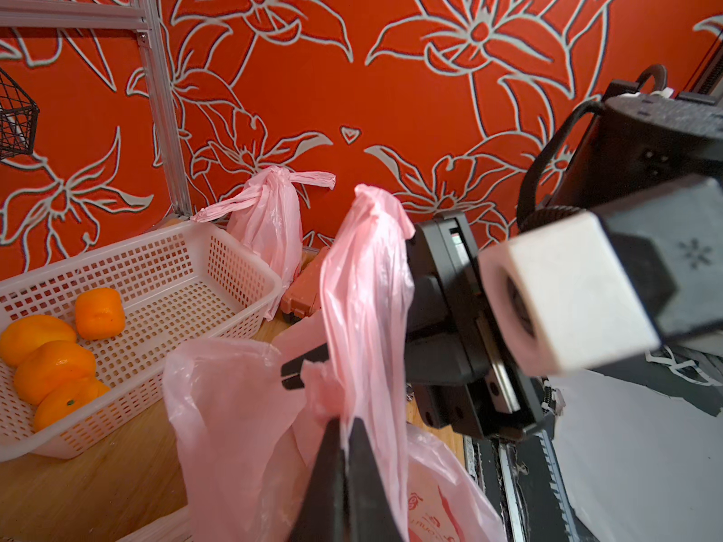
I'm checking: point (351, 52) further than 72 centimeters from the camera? no
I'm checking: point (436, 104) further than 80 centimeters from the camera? no
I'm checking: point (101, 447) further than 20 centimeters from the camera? yes
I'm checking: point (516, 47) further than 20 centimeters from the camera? yes
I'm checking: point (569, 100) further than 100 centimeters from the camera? no
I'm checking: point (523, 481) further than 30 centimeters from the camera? yes
